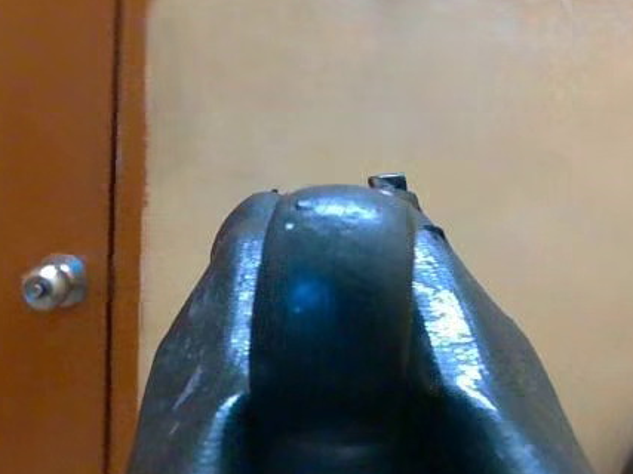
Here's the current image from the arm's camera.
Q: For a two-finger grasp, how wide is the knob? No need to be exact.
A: About 7 centimetres, judging by the image.
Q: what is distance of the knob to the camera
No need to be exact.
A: The depth is 62 centimetres.
